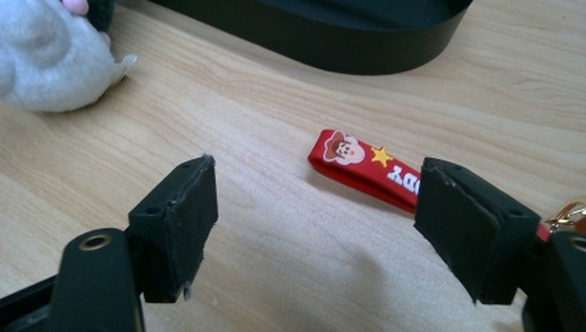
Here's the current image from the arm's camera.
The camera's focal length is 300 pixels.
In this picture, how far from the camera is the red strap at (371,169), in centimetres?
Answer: about 12.7 centimetres
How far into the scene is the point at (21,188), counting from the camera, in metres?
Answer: about 0.129 metres
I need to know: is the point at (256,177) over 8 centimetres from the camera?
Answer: yes
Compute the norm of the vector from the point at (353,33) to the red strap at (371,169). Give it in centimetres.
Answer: about 7.7 centimetres
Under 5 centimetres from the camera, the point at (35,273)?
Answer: no
